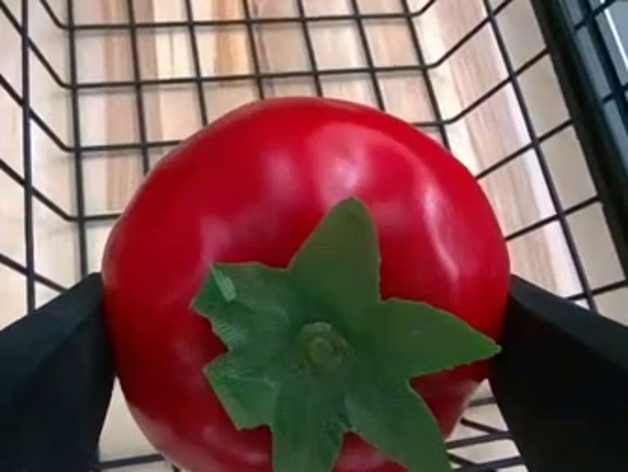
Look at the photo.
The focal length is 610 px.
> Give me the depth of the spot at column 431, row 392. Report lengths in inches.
3.6 inches.
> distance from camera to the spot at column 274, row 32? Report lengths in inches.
10.4 inches.
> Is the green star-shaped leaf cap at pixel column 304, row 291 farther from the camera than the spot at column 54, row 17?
No.
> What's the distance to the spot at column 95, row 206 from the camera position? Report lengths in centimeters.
22.1 centimeters.
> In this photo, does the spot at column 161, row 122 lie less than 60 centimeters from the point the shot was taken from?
Yes.
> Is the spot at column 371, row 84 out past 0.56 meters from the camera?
No.
